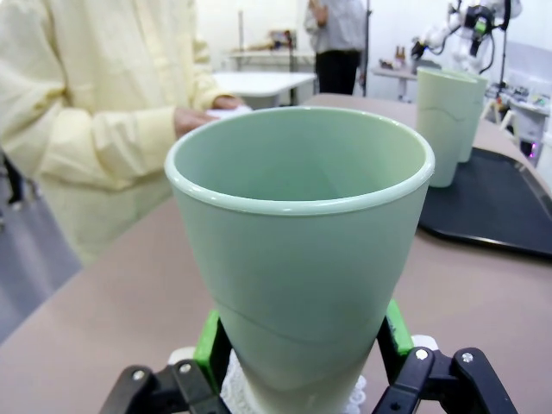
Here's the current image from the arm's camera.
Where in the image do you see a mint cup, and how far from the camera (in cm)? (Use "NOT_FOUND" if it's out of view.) (302, 234), 6 cm
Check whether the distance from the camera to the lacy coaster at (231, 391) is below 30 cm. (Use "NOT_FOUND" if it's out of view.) yep
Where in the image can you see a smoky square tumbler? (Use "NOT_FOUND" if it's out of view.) NOT_FOUND
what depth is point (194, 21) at 61 cm
